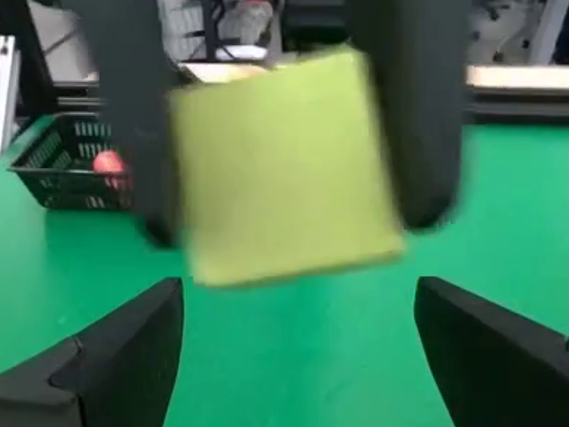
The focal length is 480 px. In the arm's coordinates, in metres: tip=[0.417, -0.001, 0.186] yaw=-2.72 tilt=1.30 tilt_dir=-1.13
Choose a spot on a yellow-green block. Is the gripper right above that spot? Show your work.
Yellow-green block: pixel (287, 168)
Going straight down, the gripper lands: below the image
Error right in the image ≈ -0.003 m
Error up in the image ≈ -0.019 m, after correcting for the viewing angle (in raw pixels, the point is above the landing spot)
Image right, in the arm's axes = (cos(yaw), sin(yaw)) = (cos(-2.72), sin(-2.72)) = (-0.912, -0.409)
Image up, in the arm's axes = (-sin(yaw), cos(yaw)) = (0.409, -0.912)
Move = error right × image right + error up × image up = -0.003 × (-0.912, -0.409) + (-0.019) × (0.409, -0.912) = (-0.005, 0.019) m
Target = tip + move = (0.417, -0.001) + (-0.005, 0.019) = (0.412, 0.018) m
Distance to move = √((-0.005)² + 0.019²) = 0.01965 m
Lined up (within 0.02 m)? 0.01965 < 0.02, so yes
